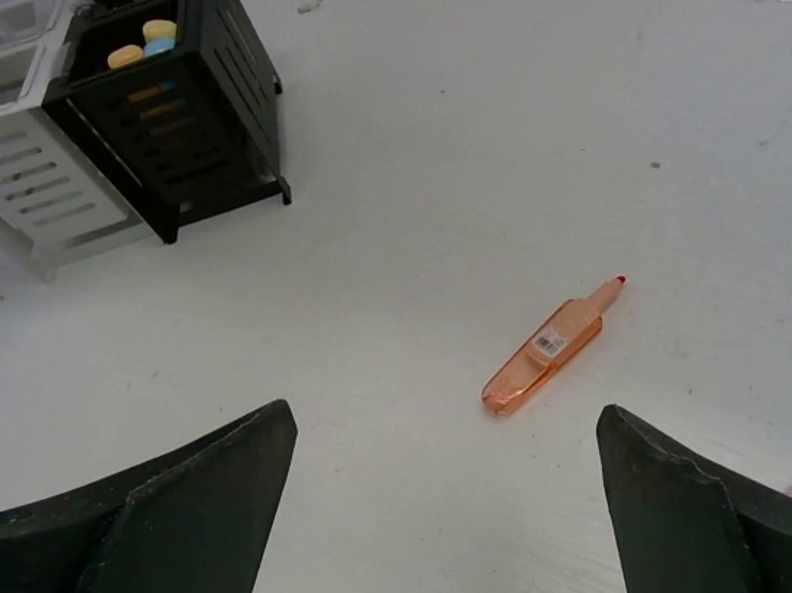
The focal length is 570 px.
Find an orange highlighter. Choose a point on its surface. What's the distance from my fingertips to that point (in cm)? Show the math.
Where the fingertips would meet: pixel (443, 420), depth ~ 14.9 cm
Orange highlighter: pixel (573, 326), depth ~ 32.8 cm
Forward = object depth - fingertip depth = 32.8 - 14.9 = 17.9 cm
Right of the fingertips ~ 6.7 cm
Down from the fingertips ~ -3.4 cm
Straight-line distance = sqrt(forward**2 + right**2 + down**2) = sqrt(17.9**2 + 6.7**2 + (-3.4)**2) = 19.4 cm
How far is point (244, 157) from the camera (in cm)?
43.0
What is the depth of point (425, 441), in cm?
32.2
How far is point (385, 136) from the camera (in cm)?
48.3
